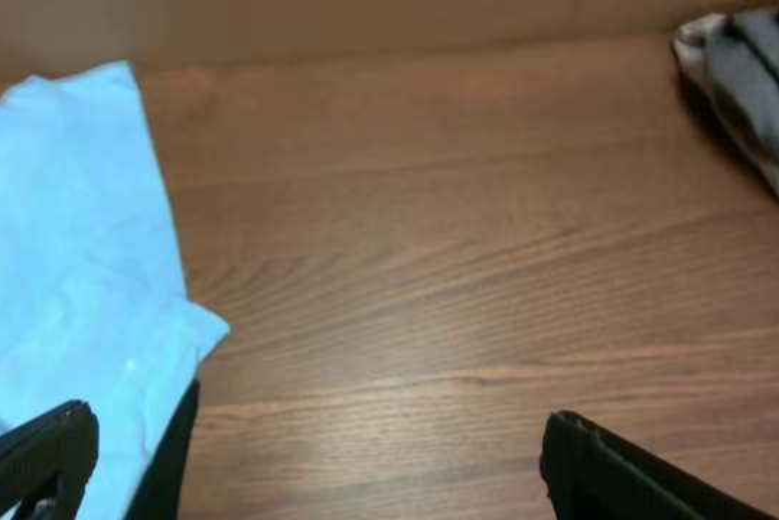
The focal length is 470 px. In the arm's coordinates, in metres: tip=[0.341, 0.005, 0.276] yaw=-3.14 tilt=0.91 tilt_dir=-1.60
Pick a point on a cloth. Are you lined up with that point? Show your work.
Cloth: pixel (26, 315)
Spot straight below the gripper: (303, 471)
Offset right in the picture ≈ -0.232 m
Offset up in the picture ≈ 0.113 m
Picture right, in the arm's axes = (cos(yaw), sin(yaw)) = (cos(-3.14), sin(-3.14)) = (-1.000, -0.002)
Picture up, in the arm's axes = (-sin(yaw), cos(yaw)) = (0.002, -1.000)
Move = offset right × picture right + offset up × picture up = -0.232 × (-1.000, -0.002) + 0.113 × (0.002, -1.000) = (0.232, -0.113) m
New position = tip + move = (0.341, 0.005) + (0.232, -0.113) = (0.573, -0.108) m
Distance to move = √(0.232² + (-0.113)²) = 0.258 m
Lined up (within 0.02 m)? 0.258 ≥ 0.02, so no
